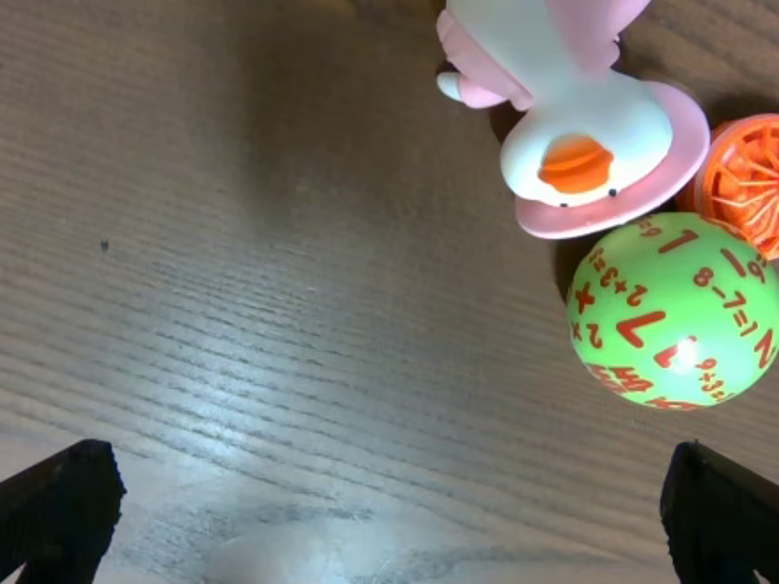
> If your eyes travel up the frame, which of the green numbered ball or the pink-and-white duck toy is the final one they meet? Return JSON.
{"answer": "the pink-and-white duck toy"}
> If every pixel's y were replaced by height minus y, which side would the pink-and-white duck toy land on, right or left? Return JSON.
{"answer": "right"}
